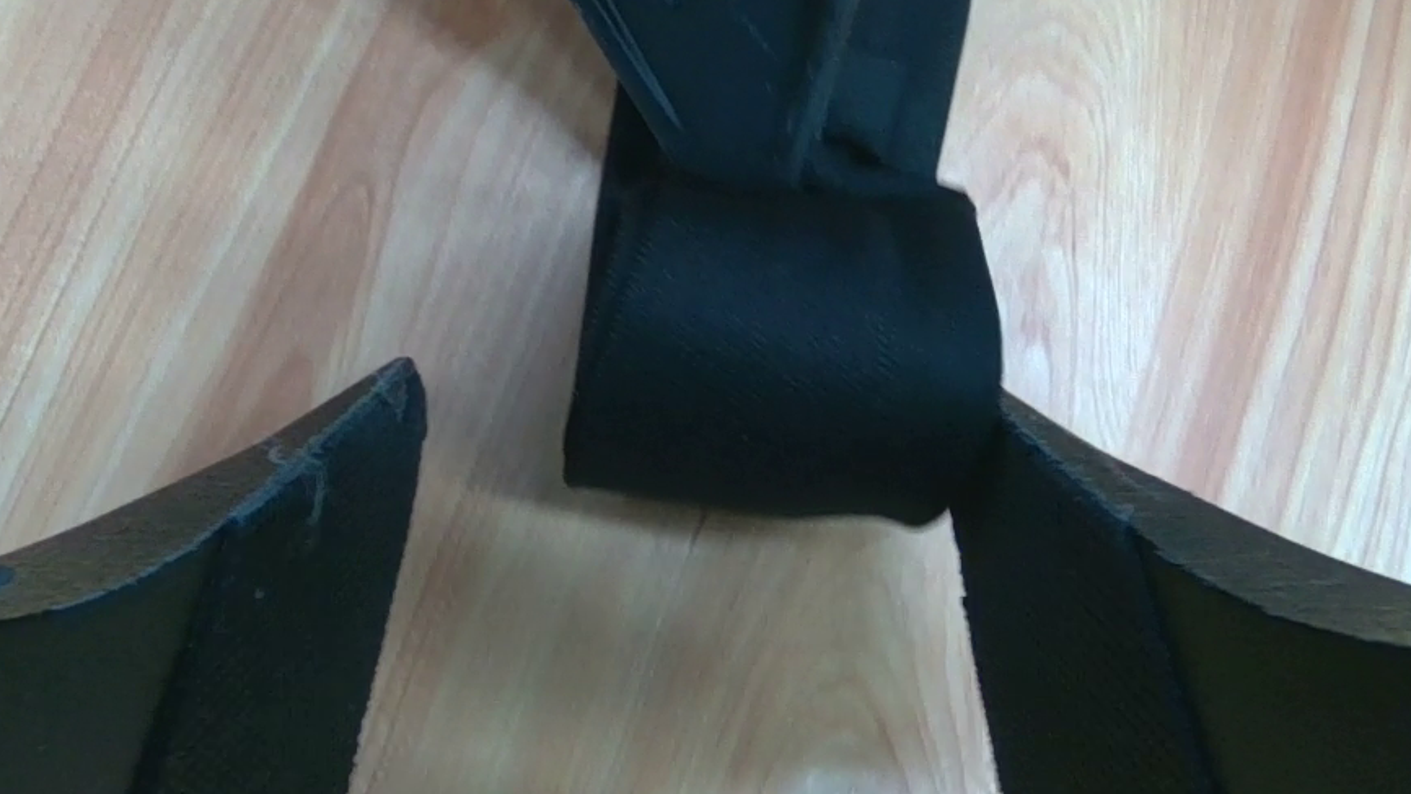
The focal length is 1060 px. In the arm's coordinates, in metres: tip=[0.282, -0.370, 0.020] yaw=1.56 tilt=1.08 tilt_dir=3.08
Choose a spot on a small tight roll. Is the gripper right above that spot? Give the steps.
Small tight roll: at (779, 352)
Spot straight below the gripper: (678, 397)
Offset right in the image ≈ 0.010 m
Offset up in the image ≈ 0.004 m
Image right, in the arm's axes = (cos(yaw), sin(yaw)) = (cos(1.56), sin(1.56)) = (0.011, 1.000)
Image up, in the arm's axes = (-sin(yaw), cos(yaw)) = (-1.000, 0.011)
Move = offset right × image right + offset up × image up = 0.010 × (0.011, 1.000) + 0.004 × (-1.000, 0.011) = (-0.004, 0.010) m
Goal = tip + move = (0.282, -0.370) + (-0.004, 0.010) = (0.278, -0.360) m
Length of the move = √((-0.004)² + 0.010²) = 0.011 m
Lined up (within 0.02 m)? 0.011 < 0.02, so yes
